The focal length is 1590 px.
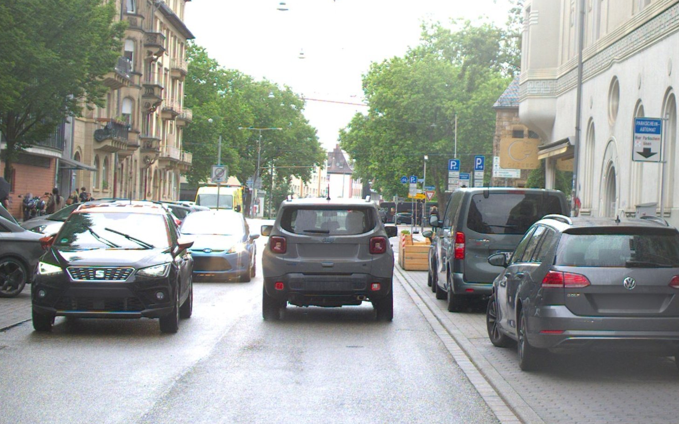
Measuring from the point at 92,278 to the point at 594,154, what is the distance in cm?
2169

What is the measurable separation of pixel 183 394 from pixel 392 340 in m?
5.74

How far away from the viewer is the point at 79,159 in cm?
7951

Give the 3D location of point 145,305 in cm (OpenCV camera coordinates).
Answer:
(-228, 110, 1880)

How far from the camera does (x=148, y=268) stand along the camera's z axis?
62.1ft

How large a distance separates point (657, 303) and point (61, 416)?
18.0ft

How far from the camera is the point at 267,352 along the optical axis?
17.0 meters

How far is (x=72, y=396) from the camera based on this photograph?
12675 mm

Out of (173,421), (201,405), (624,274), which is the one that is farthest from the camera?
(624,274)

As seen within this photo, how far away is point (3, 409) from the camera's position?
1185 centimetres

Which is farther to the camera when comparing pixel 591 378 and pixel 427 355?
pixel 427 355

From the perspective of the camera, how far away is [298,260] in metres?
20.8

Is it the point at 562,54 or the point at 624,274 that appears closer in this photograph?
the point at 624,274

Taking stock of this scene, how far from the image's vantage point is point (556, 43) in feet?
143

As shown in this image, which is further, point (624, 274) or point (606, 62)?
point (606, 62)

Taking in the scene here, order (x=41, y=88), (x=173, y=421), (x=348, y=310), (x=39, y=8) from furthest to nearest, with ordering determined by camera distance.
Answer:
(x=41, y=88)
(x=39, y=8)
(x=348, y=310)
(x=173, y=421)

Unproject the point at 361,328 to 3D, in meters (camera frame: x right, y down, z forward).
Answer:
(0.28, 1.48, 20.46)

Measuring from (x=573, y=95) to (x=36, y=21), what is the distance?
1430 cm

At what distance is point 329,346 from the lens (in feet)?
58.1

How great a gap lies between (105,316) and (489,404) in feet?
23.8

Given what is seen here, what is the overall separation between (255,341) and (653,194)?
1501 cm

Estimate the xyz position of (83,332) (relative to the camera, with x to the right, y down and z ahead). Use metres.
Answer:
(-3.05, 1.43, 19.10)

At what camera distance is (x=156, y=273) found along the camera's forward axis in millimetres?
18837
